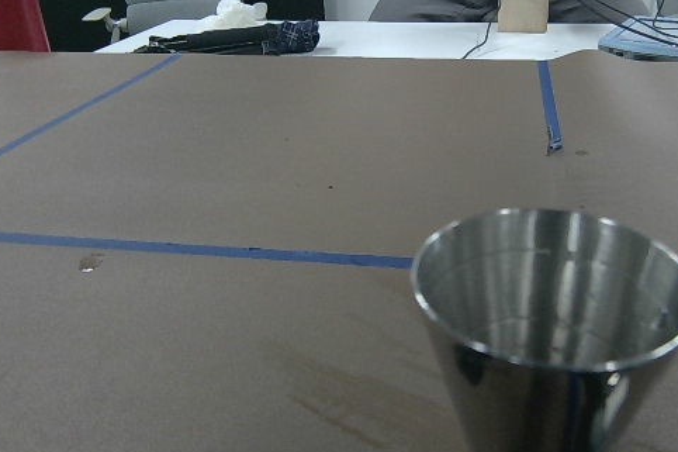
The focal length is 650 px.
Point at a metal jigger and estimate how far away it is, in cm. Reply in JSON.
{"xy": [557, 310], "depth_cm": 13.9}
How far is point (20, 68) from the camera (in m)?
0.705
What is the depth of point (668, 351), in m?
0.101
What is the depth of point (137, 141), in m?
0.500
